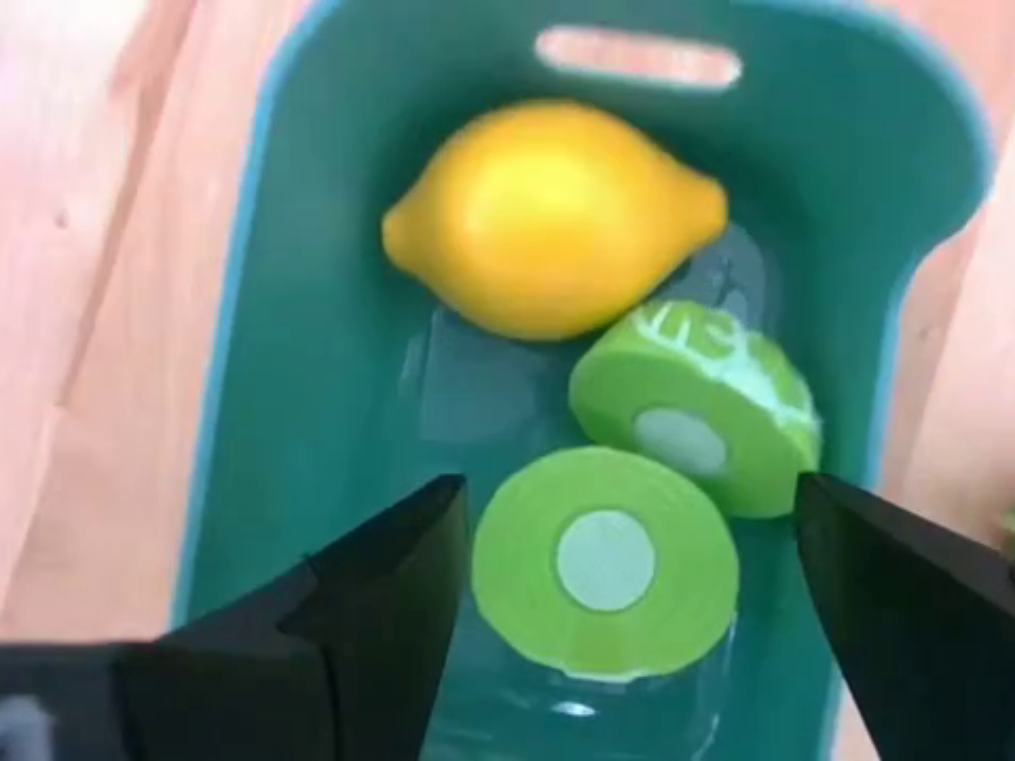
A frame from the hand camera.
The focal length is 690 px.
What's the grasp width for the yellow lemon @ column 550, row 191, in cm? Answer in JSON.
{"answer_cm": 4.3}

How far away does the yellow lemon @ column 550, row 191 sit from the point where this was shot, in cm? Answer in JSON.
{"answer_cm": 11.3}

